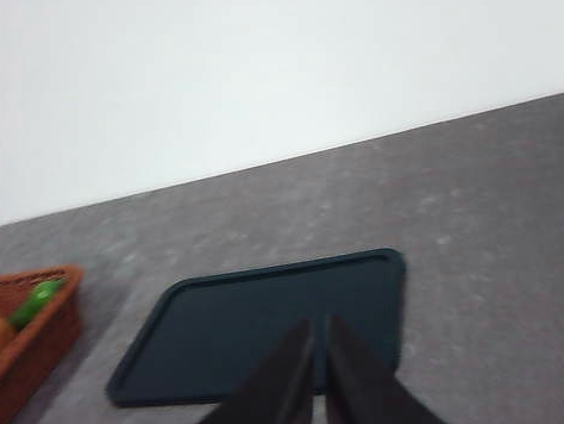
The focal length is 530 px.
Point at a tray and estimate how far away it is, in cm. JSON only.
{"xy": [210, 328], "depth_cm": 51.6}
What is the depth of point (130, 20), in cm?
73.6
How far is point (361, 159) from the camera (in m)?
0.728
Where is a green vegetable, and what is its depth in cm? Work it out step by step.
Pixel: (41, 294)
Endpoints: (14, 325), (53, 279)
Span in the image = √((53 - 14)² + (325 - 279)²) = 60 px
Actual span ≈ 6.3 cm
Depth = focal length × actual span / span in the image = 530 × 6.3 / 60 = 55.6 cm
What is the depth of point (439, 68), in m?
0.708
